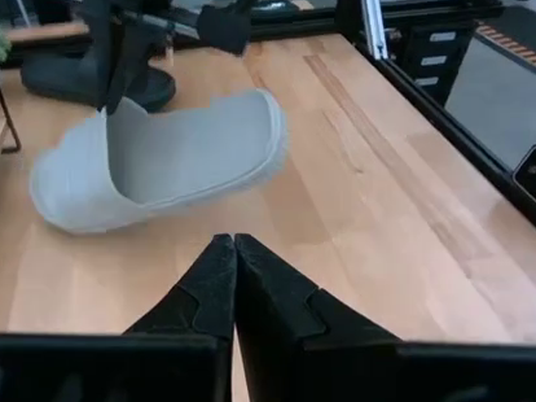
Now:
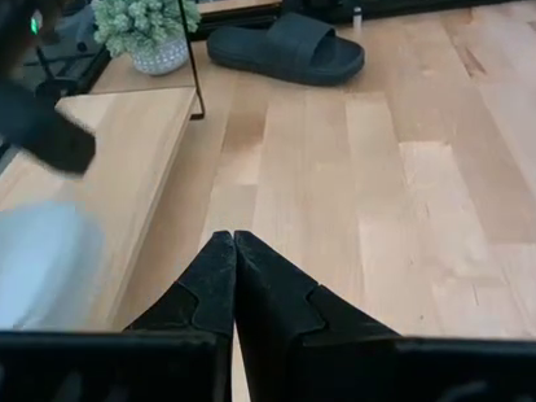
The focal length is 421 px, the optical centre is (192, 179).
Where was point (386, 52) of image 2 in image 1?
[194, 80]
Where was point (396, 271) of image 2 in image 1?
hidden
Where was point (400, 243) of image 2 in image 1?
hidden
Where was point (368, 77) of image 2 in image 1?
[179, 103]
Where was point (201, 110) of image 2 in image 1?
[14, 143]
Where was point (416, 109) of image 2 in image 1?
hidden
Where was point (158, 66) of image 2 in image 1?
out of view
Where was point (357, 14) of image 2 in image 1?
[169, 45]
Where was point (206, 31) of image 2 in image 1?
[18, 60]
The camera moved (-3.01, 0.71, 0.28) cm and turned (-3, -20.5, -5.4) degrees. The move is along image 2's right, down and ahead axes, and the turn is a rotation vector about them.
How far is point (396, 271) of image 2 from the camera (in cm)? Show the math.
Same point in image 1: hidden, so can't triangulate
Depth by eye ~ 33.0 cm
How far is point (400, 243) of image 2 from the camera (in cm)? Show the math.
Same point in image 1: hidden, so can't triangulate
Depth by eye ~ 34.9 cm
